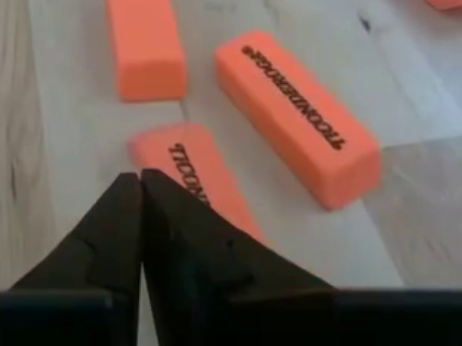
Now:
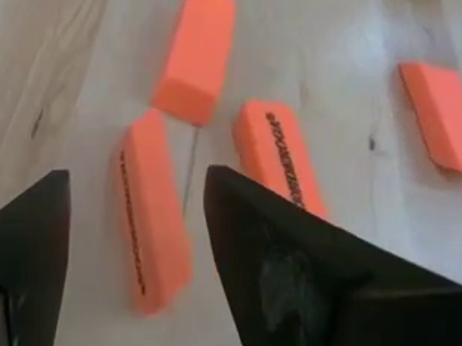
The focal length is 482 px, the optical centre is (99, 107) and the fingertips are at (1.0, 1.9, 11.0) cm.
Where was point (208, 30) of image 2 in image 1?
out of view
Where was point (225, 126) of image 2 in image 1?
[208, 84]
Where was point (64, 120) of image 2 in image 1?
[40, 163]
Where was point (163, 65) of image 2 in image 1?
[114, 56]
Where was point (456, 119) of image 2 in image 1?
out of view
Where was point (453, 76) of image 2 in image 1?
out of view
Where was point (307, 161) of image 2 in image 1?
[308, 76]
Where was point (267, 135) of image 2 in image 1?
[253, 70]
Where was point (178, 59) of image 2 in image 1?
[125, 42]
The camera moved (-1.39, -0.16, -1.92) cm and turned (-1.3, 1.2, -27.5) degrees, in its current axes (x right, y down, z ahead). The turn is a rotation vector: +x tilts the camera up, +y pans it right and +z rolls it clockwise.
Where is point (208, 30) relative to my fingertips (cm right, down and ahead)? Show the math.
In image 1: out of view, so can't triangulate
Depth by eye ≈ 18.7 cm
Right of the camera = (x − centre x) × depth ÷ focal length = (208 − 99) × 18.7 ÷ 482 = 4.2 cm
Down from the camera = (y − centre y) × depth ÷ focal length = (30 − 107) × 18.7 ÷ 482 = -3.0 cm
From the fingertips = (right, down, depth) − fingertips = (4.2, -3.0, 18.7) − (1.0, 1.9, 11.0) = (3.2, -4.9, 7.7) cm
Between the fingers? no
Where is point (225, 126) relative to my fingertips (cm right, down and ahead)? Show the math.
In image 1: (208, 84)
Lens distortion: small
Without the rotation = (208, 84) rotated by (1.3, -1.2, 27.5) degrees = (199, 124)
Parallax in x = 199 − 225 = -26 px
Pixels from centre = 199 − 99 = 100 px
Depth = (focal length × move right − pixels from centre × move ahead) ÷ parallax = (482 × (-1.39) − 100 × (-1.92)) ÷ (-26) = (-669.98 − (-192)) ÷ (-26) = -477.98 ÷ (-26) = 18.4 cm
Right of the camera = (x − centre x) × depth ÷ focal length = (225 − 99) × 18.4 ÷ 482 = 4.8 cm
Down from the camera = (y − centre y) × depth ÷ focal length = (126 − 107) × 18.4 ÷ 482 = 0.7 cm
From the fingertips = (right, down, depth) − fingertips = (4.8, 0.7, 18.4) − (1.0, 1.9, 11.0) = (3.8, -1.2, 7.4) cm
Between the fingers? no
